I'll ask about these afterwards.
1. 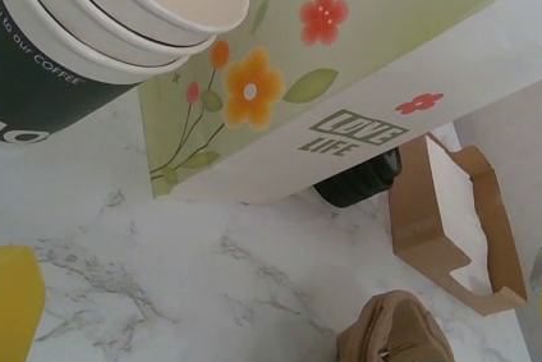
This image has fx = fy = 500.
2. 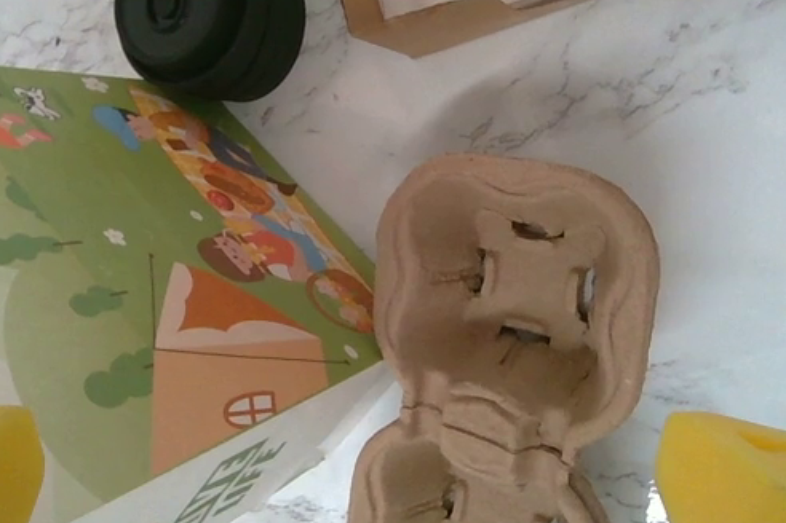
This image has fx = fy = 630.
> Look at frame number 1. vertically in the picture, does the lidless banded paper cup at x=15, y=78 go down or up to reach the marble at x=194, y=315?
Down
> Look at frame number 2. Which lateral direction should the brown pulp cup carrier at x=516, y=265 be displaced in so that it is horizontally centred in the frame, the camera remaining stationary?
Left
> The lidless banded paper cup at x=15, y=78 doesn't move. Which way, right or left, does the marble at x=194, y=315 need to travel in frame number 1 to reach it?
Left
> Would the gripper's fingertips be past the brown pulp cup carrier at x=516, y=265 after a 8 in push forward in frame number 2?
Yes
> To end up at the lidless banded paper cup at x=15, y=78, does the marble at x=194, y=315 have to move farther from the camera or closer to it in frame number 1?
Closer
